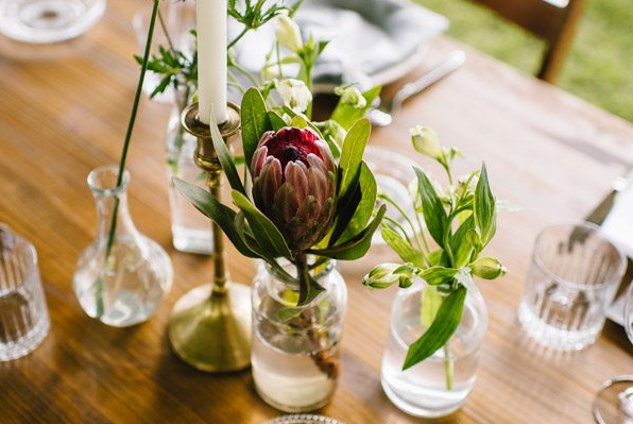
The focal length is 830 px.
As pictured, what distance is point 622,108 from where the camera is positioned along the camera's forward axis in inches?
98.7

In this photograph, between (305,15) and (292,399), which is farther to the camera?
(305,15)

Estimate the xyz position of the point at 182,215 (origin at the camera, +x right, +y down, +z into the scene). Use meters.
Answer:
(-0.17, 0.00, 1.02)

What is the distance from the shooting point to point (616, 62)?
2.64 metres

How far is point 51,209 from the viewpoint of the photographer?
1.09 m

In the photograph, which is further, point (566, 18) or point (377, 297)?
point (566, 18)

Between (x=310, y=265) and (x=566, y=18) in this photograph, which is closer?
(x=310, y=265)

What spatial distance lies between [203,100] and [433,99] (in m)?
0.64

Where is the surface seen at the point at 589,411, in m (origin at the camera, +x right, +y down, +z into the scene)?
(0.30, 0.22, 0.91)

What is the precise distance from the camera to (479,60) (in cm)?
137

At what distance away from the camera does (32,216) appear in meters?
1.08

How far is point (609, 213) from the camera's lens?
1068mm

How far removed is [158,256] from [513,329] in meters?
0.43

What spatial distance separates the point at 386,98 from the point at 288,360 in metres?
0.57

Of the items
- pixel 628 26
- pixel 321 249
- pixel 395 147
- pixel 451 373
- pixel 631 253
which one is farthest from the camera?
pixel 628 26

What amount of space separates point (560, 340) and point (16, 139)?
0.79 m

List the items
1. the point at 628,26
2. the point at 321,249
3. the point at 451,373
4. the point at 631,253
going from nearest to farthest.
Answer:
the point at 321,249 → the point at 451,373 → the point at 631,253 → the point at 628,26

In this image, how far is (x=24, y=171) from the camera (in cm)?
114

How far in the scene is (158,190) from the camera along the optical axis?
112 cm

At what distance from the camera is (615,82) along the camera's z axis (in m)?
2.59

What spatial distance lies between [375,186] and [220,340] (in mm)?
331

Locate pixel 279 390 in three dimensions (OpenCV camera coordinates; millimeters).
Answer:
(-38, 186, 868)

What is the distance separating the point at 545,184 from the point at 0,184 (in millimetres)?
752
